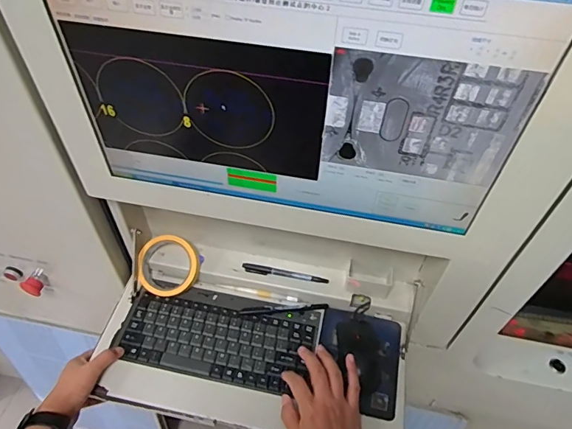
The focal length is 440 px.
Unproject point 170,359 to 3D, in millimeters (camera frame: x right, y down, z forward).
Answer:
(-168, 211, 632)

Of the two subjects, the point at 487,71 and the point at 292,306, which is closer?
the point at 487,71

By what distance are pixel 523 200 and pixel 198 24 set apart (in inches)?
13.33

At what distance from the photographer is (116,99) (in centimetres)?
47.4

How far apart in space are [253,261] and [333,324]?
161 millimetres

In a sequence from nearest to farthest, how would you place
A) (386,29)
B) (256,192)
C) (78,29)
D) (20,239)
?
(386,29) → (78,29) → (256,192) → (20,239)

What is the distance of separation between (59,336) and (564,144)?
1.051 metres

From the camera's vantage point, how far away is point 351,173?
44.1cm

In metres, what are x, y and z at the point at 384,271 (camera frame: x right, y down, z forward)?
(0.155, 0.090, 0.687)

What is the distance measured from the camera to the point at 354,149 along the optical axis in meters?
0.417

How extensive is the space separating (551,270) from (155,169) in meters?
0.465

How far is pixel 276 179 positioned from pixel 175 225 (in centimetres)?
31.3

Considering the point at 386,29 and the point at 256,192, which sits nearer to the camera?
the point at 386,29

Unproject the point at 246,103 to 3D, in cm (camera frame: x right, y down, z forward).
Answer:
(-3.7, -10.3, 40.4)

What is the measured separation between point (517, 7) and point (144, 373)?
105.4 centimetres

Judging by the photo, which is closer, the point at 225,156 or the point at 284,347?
the point at 225,156

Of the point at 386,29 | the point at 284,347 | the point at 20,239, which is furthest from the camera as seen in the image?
the point at 20,239

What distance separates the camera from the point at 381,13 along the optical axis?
318 millimetres

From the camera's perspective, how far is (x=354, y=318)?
26.55 inches

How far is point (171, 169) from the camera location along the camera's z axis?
51.5cm

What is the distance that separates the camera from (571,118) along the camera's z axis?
35.0 cm

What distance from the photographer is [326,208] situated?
1.618 feet

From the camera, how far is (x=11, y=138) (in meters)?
1.160
